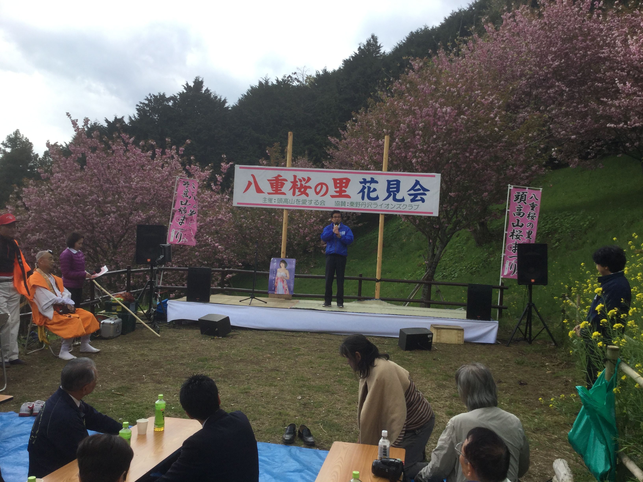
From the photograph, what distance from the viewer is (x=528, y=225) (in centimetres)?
844

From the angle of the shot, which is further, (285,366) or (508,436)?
(285,366)

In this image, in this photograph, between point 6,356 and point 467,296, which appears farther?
point 467,296

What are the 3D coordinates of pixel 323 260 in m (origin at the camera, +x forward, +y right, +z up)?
(19.12, 0.09, -0.78)

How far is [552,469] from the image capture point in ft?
12.3

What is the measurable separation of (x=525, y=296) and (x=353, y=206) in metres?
4.44

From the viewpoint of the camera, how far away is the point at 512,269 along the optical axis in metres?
8.40

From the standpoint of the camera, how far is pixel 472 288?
7965mm

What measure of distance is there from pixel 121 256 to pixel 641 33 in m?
13.5

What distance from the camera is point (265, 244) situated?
16172mm

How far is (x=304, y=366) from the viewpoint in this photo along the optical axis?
629 cm

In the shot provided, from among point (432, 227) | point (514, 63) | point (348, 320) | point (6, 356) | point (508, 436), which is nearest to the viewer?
point (508, 436)

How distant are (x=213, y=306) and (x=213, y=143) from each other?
2088cm

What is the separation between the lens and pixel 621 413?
3334mm

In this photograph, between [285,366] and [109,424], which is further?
[285,366]

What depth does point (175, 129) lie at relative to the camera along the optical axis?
90.6 ft

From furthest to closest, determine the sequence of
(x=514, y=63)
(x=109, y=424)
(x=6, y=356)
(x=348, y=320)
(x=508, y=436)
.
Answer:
(x=514, y=63) > (x=348, y=320) > (x=6, y=356) > (x=109, y=424) > (x=508, y=436)

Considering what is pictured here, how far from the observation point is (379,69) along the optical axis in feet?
86.3

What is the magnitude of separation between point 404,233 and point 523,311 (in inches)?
409

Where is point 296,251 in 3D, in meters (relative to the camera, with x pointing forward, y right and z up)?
(17.66, -0.94, -0.40)

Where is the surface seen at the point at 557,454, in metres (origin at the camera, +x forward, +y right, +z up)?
(3.99, 2.01, -1.83)

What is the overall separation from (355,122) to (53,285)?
59.0 feet

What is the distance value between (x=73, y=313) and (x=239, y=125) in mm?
23667
